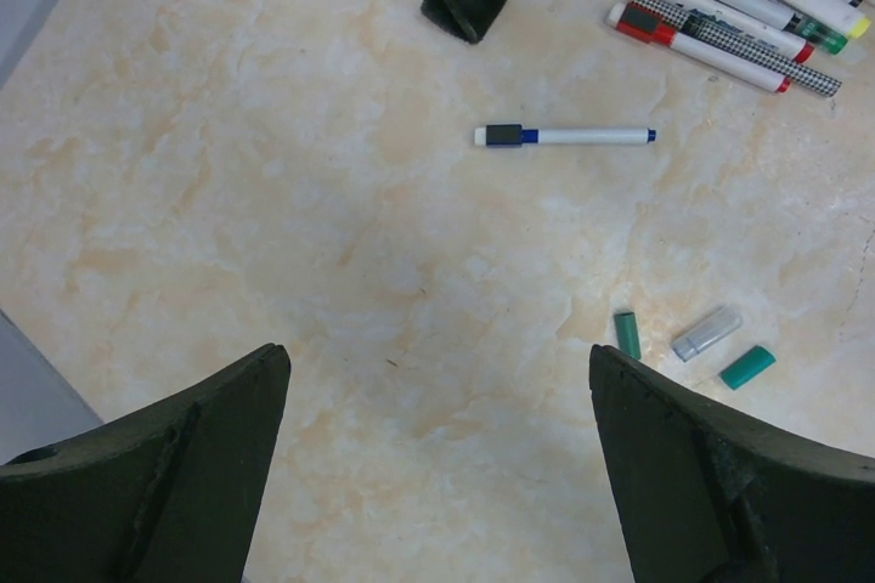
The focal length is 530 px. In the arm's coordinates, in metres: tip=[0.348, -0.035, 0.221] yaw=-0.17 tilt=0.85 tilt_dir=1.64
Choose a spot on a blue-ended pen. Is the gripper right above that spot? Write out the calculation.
Blue-ended pen: at (494, 136)
Going straight down, the gripper lands at: (516, 304)
Error right in the image ≈ -0.014 m
Error up in the image ≈ 0.108 m
Image right, in the arm's axes = (cos(yaw), sin(yaw)) = (cos(-0.17), sin(-0.17)) = (0.986, -0.169)
Image up, in the arm's axes = (-sin(yaw), cos(yaw)) = (0.169, 0.986)
Move = error right × image right + error up × image up = -0.014 × (0.986, -0.169) + 0.108 × (0.169, 0.986) = (0.004, 0.109) m
Goal = tip + move = (0.348, -0.035) + (0.004, 0.109) = (0.352, 0.074) m
Distance to move = √(0.004² + 0.109²) = 0.109 m
Lined up (within 0.02 m)? 0.109 ≥ 0.02, so no
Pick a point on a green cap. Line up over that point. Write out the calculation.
Green cap: at (755, 361)
Going straight down, the gripper lands at: (516, 304)
Error right in the image ≈ 0.144 m
Error up in the image ≈ -0.031 m
Image right, in the arm's axes = (cos(yaw), sin(yaw)) = (cos(-0.17), sin(-0.17)) = (0.986, -0.169)
Image up, in the arm's axes = (-sin(yaw), cos(yaw)) = (0.169, 0.986)
Move = error right × image right + error up × image up = 0.144 × (0.986, -0.169) + (-0.031) × (0.169, 0.986) = (0.137, -0.055) m
Goal = tip + move = (0.348, -0.035) + (0.137, -0.055) = (0.485, -0.090) m
Distance to move = √(0.137² + (-0.055)²) = 0.148 m
Lined up already (within 0.02 m)? 0.148 ≥ 0.02, so no
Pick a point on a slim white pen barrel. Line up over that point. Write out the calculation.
Slim white pen barrel: at (626, 136)
Going straight down, the gripper lands at: (516, 304)
Error right in the image ≈ 0.067 m
Error up in the image ≈ 0.106 m
Image right, in the arm's axes = (cos(yaw), sin(yaw)) = (cos(-0.17), sin(-0.17)) = (0.986, -0.169)
Image up, in the arm's axes = (-sin(yaw), cos(yaw)) = (0.169, 0.986)
Move = error right × image right + error up × image up = 0.067 × (0.986, -0.169) + 0.106 × (0.169, 0.986) = (0.084, 0.093) m
Goal = tip + move = (0.348, -0.035) + (0.084, 0.093) = (0.432, 0.058) m
Distance to move = √(0.084² + 0.093²) = 0.125 m
Lined up already (within 0.02 m)? 0.125 ≥ 0.02, so no
